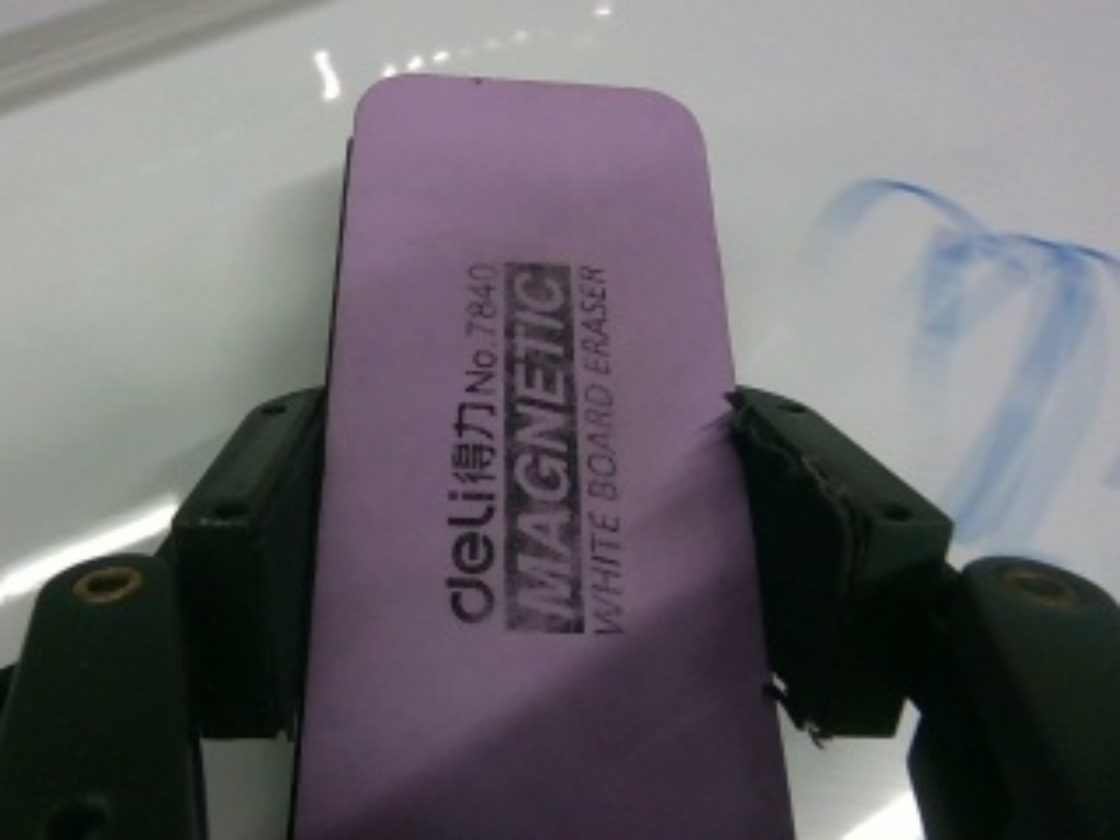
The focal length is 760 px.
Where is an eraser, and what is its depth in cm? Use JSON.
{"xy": [540, 708], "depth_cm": 7.3}
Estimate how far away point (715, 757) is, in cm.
7.3
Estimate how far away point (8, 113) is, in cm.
13.7
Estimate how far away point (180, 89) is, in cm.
14.1
